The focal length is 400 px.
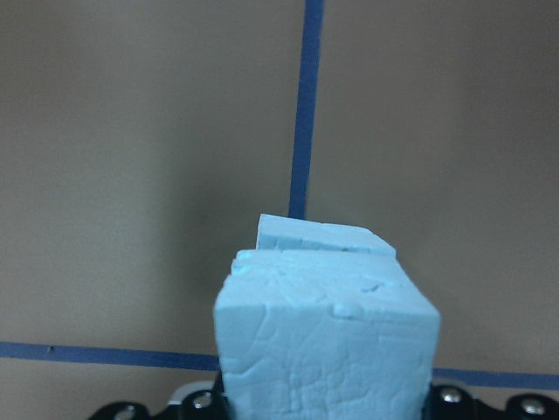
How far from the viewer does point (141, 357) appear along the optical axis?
240mm

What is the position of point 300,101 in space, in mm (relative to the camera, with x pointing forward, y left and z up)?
(221, -10, 60)

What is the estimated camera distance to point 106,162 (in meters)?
0.225

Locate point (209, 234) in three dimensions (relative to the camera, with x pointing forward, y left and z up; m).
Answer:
(0.230, 0.041, -0.013)

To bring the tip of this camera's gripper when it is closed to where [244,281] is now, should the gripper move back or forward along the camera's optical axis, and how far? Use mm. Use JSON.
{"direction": "back", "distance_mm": 35}

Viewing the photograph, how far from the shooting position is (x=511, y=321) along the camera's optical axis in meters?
0.237

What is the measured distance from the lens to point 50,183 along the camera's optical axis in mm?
227

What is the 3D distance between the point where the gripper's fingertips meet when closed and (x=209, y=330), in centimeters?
9.6

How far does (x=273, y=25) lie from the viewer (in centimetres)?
21.6

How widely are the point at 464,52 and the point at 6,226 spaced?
10.69 inches

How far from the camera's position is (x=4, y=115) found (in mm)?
222

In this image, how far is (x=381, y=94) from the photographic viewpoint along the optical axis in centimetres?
22.0

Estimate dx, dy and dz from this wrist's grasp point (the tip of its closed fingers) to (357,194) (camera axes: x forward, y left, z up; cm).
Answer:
(6.7, -3.0, 6.7)

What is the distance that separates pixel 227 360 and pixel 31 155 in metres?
0.184

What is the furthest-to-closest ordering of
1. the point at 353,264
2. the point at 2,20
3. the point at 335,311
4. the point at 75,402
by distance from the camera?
the point at 75,402, the point at 2,20, the point at 353,264, the point at 335,311

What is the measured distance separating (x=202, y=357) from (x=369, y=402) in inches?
5.96

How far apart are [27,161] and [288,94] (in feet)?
0.491

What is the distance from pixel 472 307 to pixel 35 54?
0.925 feet

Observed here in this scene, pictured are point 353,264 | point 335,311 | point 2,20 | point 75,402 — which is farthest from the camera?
point 75,402

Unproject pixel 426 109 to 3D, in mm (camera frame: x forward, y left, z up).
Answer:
(221, -79, 56)

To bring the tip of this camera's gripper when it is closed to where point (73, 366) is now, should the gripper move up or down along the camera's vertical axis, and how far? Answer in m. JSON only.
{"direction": "down", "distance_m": 0.034}

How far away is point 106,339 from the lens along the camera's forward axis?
0.783 ft

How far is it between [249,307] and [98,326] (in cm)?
16.8

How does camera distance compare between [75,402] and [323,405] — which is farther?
[75,402]

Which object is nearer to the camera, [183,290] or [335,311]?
[335,311]

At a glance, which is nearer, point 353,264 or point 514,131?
point 353,264

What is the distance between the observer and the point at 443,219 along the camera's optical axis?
22.9 centimetres
